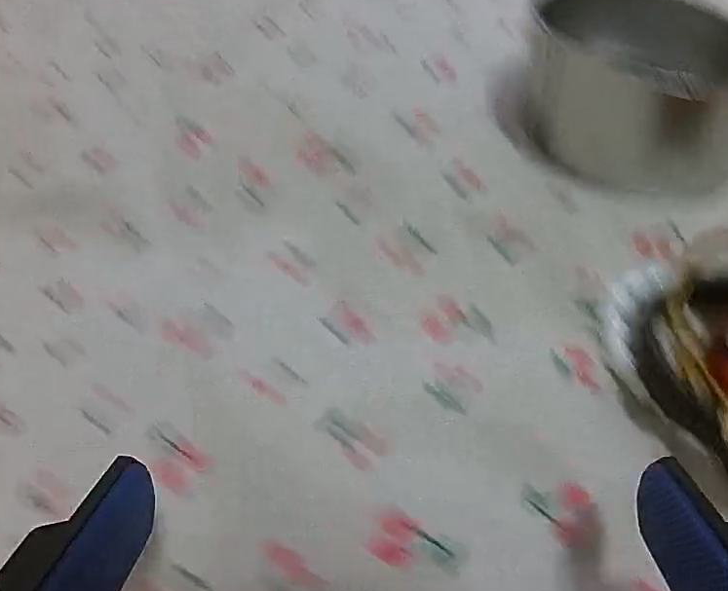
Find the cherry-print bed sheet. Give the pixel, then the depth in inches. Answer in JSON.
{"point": [241, 285], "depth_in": 8}
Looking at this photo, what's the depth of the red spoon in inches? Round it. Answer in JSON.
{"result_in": null}
